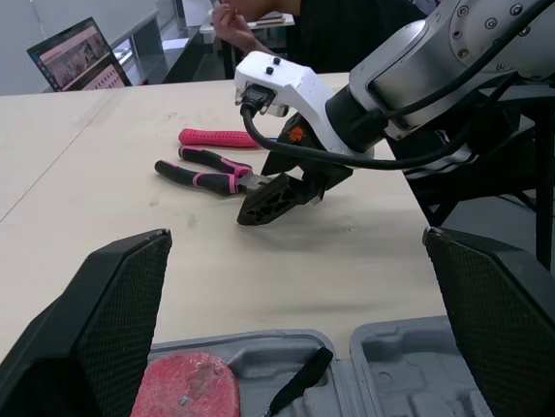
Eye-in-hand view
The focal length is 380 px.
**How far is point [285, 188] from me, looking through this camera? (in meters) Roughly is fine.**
0.29 meters

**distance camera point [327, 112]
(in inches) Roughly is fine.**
11 inches

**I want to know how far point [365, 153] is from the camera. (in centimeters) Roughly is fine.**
29 centimeters

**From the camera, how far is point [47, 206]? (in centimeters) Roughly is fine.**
38 centimeters

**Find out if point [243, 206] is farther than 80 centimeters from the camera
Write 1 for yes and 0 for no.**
0

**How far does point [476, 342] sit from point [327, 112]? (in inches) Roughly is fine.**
8 inches

